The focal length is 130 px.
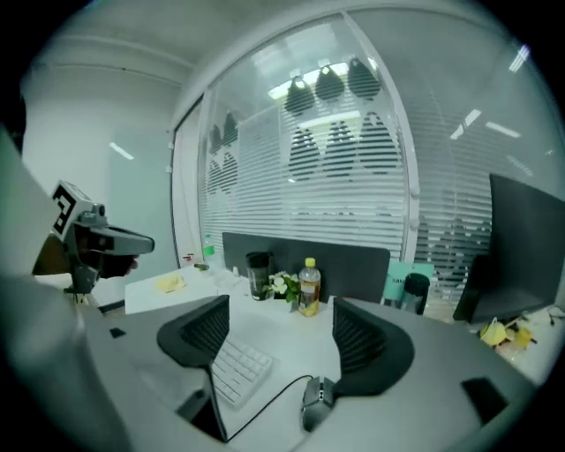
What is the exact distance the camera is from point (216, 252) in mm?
794

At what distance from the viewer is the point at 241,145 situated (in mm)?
700

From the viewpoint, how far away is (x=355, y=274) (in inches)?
15.38

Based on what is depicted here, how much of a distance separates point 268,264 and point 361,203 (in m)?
0.407

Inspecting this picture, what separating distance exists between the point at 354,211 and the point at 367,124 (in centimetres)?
33.6

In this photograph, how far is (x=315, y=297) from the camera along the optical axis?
39.8cm

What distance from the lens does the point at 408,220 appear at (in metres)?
0.318

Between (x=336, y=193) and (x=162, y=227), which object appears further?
(x=162, y=227)

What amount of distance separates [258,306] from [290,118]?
0.832m

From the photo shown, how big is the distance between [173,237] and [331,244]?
1.818 m

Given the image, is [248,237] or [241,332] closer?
[241,332]

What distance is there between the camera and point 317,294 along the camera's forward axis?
0.401 metres

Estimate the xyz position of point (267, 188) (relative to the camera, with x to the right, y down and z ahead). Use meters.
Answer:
(-0.083, -0.198, 0.636)

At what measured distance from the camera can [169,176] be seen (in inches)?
50.66

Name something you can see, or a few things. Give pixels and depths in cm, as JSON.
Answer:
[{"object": "teal card", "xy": [398, 281], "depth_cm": 32.2}]

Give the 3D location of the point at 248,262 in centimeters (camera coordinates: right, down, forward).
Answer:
(-13.2, 12.6, 47.8)

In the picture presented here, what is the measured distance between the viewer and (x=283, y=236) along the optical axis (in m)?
0.600
